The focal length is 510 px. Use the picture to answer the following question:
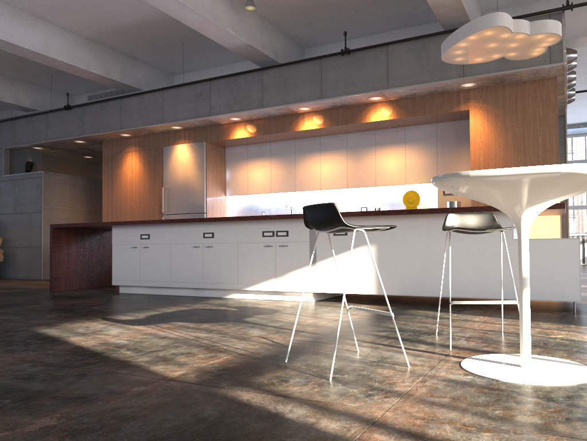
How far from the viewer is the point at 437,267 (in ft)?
16.2

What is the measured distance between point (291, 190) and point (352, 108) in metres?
1.84

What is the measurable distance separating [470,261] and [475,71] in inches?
112

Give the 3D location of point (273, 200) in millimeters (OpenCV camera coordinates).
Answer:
(-746, -556, 9148)

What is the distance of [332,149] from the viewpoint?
27.5 ft

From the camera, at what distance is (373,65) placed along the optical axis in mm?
6992

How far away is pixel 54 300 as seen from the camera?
5.99 metres

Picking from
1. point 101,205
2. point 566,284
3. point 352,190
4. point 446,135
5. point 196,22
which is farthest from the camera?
point 101,205

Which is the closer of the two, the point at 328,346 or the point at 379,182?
the point at 328,346

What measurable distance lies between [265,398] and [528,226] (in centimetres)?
150

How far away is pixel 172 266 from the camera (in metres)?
6.42

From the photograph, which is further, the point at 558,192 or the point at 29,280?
the point at 29,280

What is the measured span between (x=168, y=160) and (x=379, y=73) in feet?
14.0

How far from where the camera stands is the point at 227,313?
466 cm

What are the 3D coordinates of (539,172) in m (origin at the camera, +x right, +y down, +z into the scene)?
(0.95, -0.25, 2.14)

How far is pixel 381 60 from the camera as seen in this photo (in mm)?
6941

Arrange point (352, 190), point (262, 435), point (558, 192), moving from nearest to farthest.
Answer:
point (262, 435)
point (558, 192)
point (352, 190)

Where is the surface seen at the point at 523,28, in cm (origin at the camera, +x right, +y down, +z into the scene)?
(202, -196, 491)

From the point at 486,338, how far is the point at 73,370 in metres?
2.46

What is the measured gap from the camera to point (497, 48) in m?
5.31

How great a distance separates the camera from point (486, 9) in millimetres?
7272

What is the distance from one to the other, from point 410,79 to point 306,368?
5169mm

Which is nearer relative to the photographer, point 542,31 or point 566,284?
point 566,284
